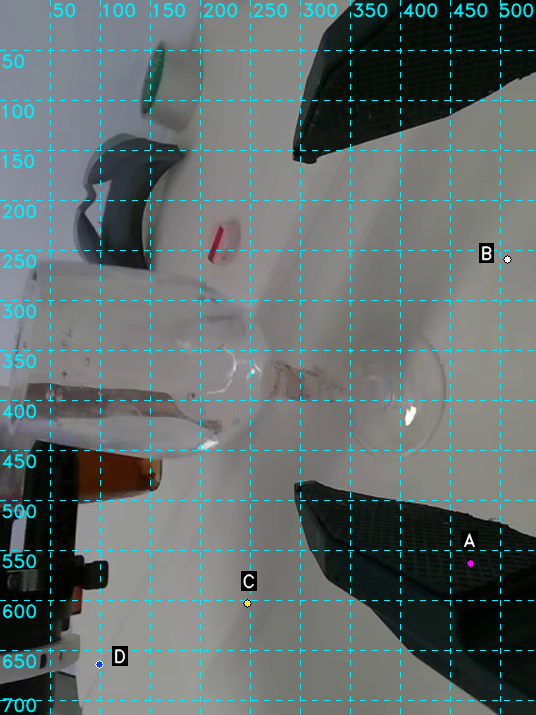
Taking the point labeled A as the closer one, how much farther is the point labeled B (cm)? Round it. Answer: roughly 14 cm
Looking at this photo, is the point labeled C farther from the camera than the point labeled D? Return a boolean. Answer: false
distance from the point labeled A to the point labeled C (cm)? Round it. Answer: roughly 30 cm
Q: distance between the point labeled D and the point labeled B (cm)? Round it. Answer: roughly 63 cm
